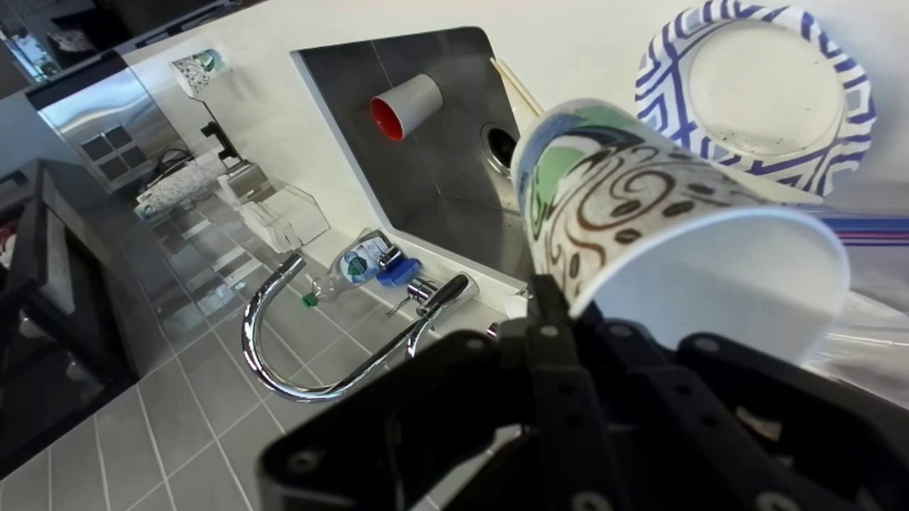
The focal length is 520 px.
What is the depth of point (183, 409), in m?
1.109
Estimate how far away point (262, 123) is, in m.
1.407
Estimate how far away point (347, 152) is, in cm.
107.5
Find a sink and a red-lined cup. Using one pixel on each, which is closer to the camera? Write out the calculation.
Sink: at (454, 220), depth: about 114.9 cm
Red-lined cup: at (411, 103), depth: about 94.8 cm
Compare the depths: 94.8 < 114.9
Closer: red-lined cup
